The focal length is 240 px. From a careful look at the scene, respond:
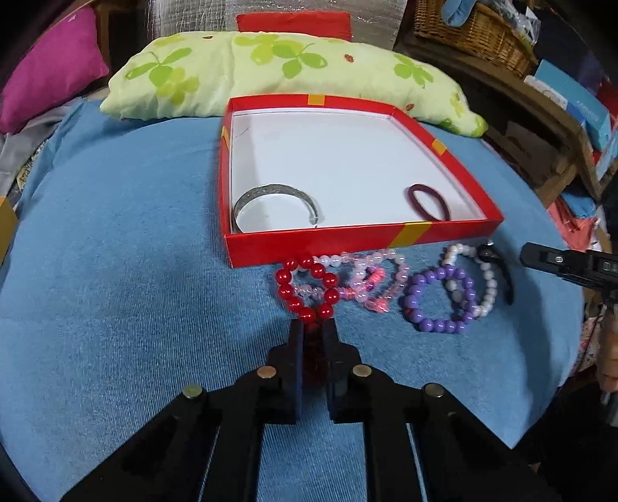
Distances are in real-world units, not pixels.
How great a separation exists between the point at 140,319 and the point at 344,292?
13.0 centimetres

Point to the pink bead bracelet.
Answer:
[373,284]

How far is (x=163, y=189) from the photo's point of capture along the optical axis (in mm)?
183

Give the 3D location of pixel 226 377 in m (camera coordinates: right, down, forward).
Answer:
(-0.044, 0.060, 0.112)

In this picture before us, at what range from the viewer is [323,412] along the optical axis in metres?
0.110

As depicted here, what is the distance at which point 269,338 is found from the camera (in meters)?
0.127

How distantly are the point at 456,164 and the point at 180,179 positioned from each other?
0.313 m

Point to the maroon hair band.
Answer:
(429, 203)

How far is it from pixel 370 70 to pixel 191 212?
0.369 m

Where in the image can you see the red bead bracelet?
(307, 288)

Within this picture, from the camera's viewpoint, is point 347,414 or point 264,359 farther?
point 264,359

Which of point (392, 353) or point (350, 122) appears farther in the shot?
point (350, 122)

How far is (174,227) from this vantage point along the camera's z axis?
16.0cm

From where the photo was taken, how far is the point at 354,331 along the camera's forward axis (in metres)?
0.136

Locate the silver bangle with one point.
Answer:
(276, 197)

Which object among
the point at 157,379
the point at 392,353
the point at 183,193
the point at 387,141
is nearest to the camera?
the point at 157,379

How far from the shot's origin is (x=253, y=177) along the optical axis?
0.640 feet

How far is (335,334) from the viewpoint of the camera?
10.3 centimetres

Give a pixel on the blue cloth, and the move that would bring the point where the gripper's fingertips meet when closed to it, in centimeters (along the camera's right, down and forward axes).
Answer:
(128, 270), offset (-13.0, -3.1, 0.4)

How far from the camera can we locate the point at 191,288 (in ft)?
0.446

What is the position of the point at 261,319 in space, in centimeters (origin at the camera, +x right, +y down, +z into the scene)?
(-2.7, 3.1, 13.2)

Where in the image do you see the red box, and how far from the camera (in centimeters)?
[348, 238], 14.6 centimeters

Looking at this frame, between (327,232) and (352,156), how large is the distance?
14.2 centimetres
